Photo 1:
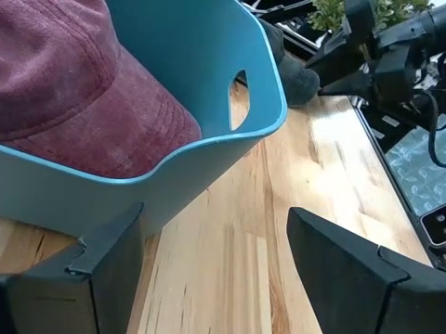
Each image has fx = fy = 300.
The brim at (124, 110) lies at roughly 16.8 cm from the camera.
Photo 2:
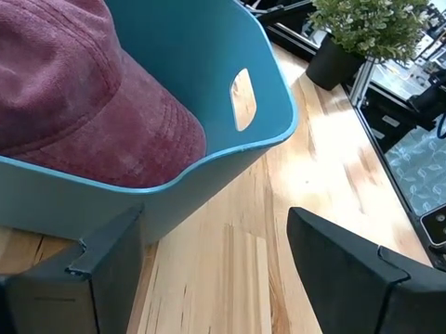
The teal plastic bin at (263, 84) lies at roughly 17.2 cm from the camera.
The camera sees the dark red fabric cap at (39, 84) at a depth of 12.4 cm.
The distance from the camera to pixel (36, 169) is 10.6 cm.
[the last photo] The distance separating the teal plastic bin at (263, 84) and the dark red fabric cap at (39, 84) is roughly 11.3 cm.
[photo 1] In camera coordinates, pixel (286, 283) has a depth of 23.0 cm.
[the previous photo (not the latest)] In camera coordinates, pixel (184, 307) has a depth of 17.7 cm.
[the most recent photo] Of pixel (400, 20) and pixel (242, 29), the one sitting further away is pixel (400, 20).
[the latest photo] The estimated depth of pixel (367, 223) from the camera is 34.6 cm.
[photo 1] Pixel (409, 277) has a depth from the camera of 6.3 cm.
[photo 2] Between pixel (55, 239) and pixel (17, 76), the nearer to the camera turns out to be pixel (17, 76).
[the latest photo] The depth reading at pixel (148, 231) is 15.4 cm.
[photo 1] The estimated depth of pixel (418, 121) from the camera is 70.4 cm.
